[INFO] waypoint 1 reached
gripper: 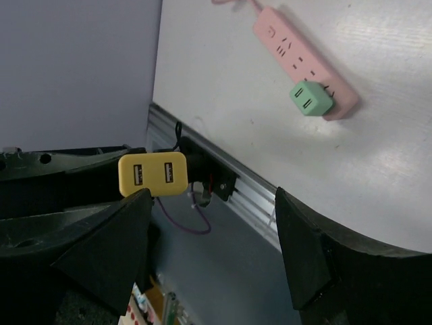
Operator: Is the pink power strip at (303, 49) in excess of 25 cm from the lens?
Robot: Yes
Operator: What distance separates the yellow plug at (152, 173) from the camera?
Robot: Roughly 15.8 cm
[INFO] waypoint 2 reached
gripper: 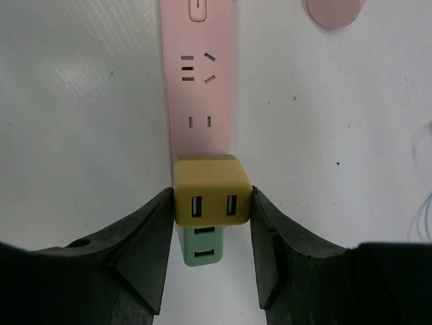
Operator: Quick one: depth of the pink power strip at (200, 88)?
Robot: Roughly 17.3 cm
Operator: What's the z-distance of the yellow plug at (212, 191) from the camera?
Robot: Roughly 13.2 cm
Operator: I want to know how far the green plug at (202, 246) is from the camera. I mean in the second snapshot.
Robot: Roughly 16.5 cm
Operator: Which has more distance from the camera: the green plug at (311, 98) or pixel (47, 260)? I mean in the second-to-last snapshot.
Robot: The green plug at (311, 98)
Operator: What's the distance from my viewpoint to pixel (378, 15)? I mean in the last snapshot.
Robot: Roughly 21.0 cm
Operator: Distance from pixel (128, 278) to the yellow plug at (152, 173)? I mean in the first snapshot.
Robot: Roughly 6.2 cm
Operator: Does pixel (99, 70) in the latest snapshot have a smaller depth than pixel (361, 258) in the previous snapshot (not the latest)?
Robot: No
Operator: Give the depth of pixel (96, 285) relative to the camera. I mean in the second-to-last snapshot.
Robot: Roughly 8.4 cm
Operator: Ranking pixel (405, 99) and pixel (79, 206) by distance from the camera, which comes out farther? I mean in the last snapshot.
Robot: Pixel (405, 99)
